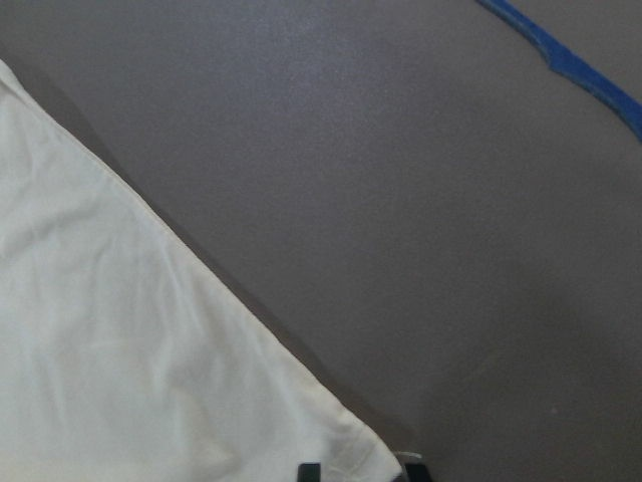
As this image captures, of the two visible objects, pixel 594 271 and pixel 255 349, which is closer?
pixel 594 271

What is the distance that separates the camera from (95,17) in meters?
0.241

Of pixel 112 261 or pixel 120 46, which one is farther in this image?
pixel 120 46

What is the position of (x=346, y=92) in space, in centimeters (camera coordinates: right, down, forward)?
(1.0, -6.1, 19.4)

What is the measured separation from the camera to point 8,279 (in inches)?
8.88

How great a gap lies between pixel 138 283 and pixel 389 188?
0.117 meters

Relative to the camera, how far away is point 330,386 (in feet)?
0.578

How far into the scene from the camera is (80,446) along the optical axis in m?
0.200

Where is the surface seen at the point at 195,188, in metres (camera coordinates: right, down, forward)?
(-0.057, -0.023, 0.207)

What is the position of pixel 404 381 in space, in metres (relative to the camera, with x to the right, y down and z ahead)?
(0.030, 0.051, 0.169)

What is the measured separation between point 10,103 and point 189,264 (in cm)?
14.3

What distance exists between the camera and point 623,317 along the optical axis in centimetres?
15.3

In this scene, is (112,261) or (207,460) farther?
(112,261)

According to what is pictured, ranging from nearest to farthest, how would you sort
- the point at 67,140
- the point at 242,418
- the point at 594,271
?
the point at 594,271, the point at 242,418, the point at 67,140

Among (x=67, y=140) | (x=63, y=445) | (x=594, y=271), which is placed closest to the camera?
(x=594, y=271)

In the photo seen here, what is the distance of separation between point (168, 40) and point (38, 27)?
0.283 ft

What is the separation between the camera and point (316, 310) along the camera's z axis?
0.182 metres

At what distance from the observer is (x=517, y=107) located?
173 millimetres

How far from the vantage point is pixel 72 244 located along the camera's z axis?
21.9cm

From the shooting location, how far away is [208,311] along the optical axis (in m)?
0.194

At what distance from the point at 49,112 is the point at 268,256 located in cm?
14.6

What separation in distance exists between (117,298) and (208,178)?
0.221ft

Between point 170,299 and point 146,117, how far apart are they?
8.8 cm
